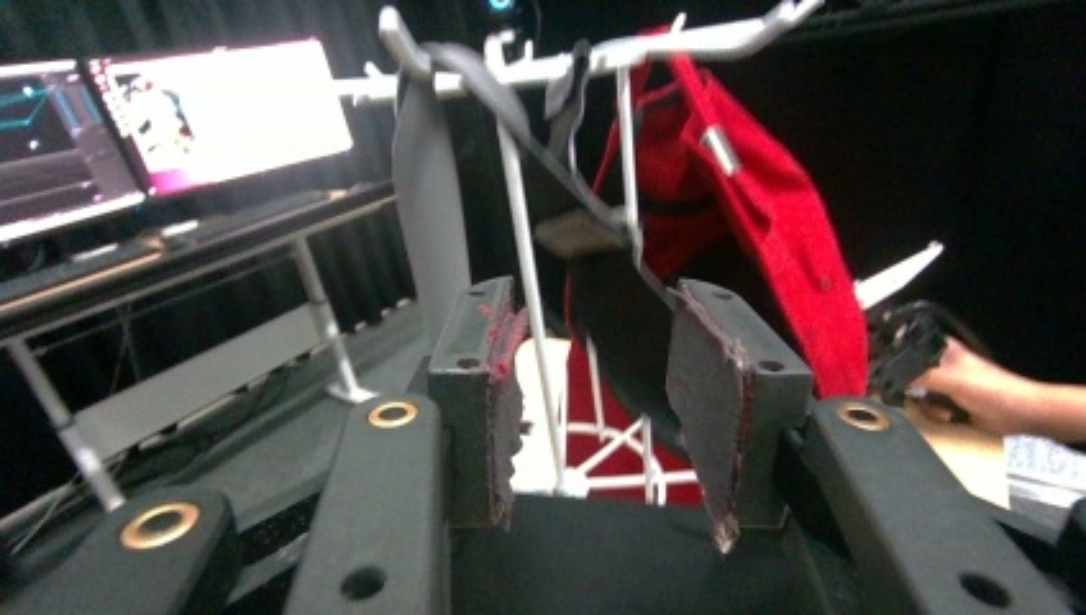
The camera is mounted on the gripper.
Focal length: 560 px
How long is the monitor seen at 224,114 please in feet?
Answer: 2 ft
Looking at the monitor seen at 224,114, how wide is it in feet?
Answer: 1 ft
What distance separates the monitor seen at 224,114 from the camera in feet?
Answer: 5 ft
